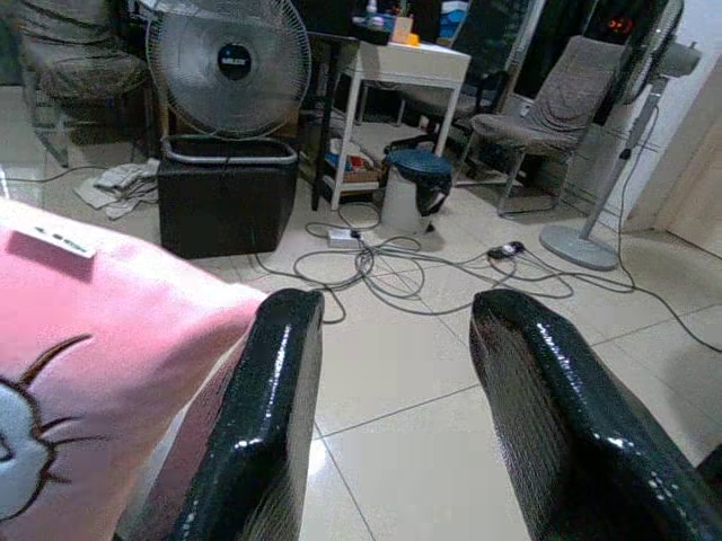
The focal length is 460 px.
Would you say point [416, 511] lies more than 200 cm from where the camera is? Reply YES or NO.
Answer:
NO
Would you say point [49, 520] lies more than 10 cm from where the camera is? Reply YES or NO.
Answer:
YES
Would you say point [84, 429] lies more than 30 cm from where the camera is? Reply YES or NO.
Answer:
NO
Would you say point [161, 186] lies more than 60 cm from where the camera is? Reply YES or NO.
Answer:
YES
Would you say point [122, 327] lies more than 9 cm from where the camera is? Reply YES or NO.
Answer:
YES
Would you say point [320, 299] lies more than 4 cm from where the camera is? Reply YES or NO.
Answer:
YES
